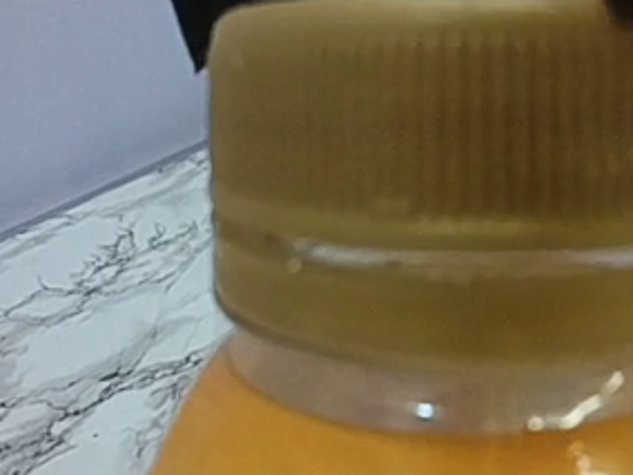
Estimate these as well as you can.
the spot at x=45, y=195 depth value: 652 mm.
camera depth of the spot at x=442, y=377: 55 mm.
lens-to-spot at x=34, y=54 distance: 583 mm.
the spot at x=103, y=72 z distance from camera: 646 mm.
